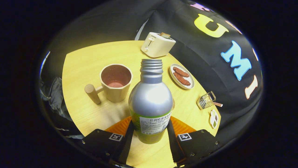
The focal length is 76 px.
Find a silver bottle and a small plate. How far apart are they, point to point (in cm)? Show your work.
Silver bottle: pixel (151, 98), depth ~ 8.2 cm
Small plate: pixel (189, 85), depth ~ 40.4 cm
Gap in the image plane ~ 22.8 cm
Depth gap = 40.4 - 8.2 = 32.2 cm
Distance = sqrt(gap in the image plane**2 + depth gap**2) = sqrt(22.8**2 + 32.2**2) = 39.5 cm
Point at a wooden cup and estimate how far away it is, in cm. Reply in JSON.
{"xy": [115, 81], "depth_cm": 23.7}
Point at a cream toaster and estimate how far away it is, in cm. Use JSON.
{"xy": [157, 44], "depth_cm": 36.2}
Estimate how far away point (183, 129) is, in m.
0.087
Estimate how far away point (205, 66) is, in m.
0.517
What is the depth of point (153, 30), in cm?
66.3
